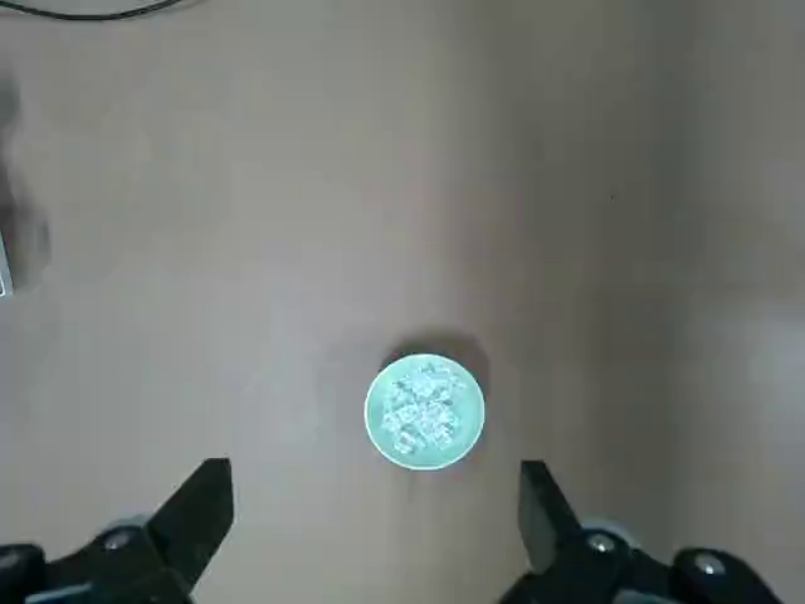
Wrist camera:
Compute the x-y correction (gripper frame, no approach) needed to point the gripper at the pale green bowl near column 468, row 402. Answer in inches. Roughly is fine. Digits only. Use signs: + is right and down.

(+3, +4)

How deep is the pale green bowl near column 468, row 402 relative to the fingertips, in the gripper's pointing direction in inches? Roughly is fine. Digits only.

16

